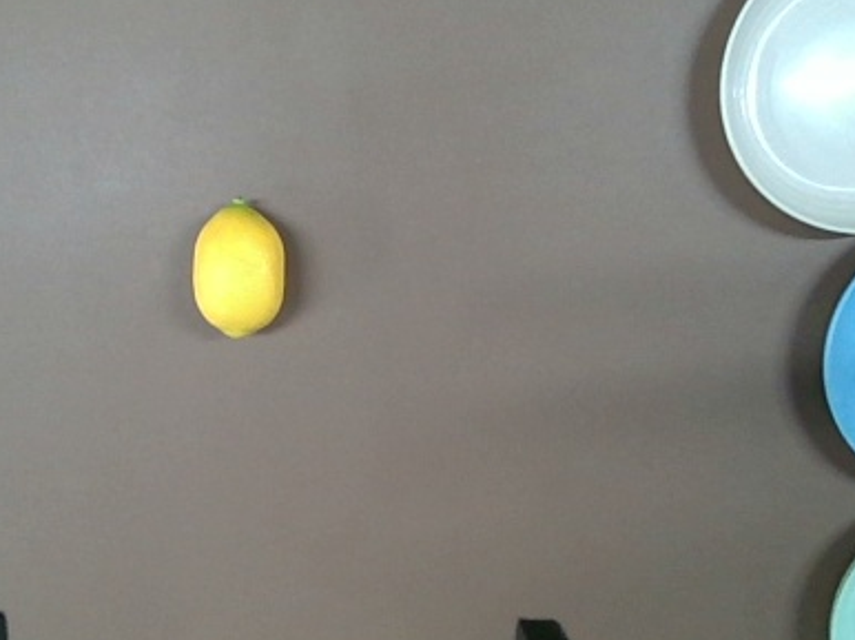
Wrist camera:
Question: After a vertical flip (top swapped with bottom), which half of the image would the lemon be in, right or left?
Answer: left

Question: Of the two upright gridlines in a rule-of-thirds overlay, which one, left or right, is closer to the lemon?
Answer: left

